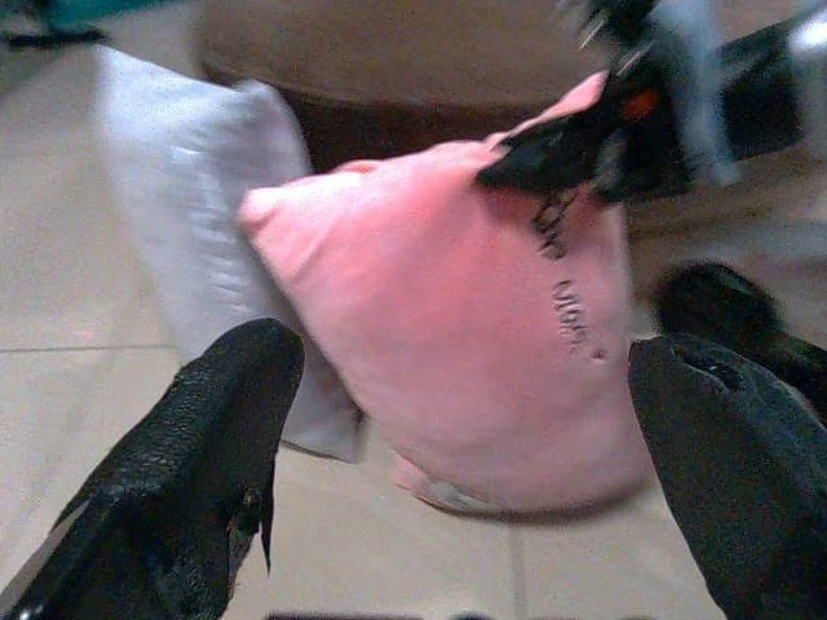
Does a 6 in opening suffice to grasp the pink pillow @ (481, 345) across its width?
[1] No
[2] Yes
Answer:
1
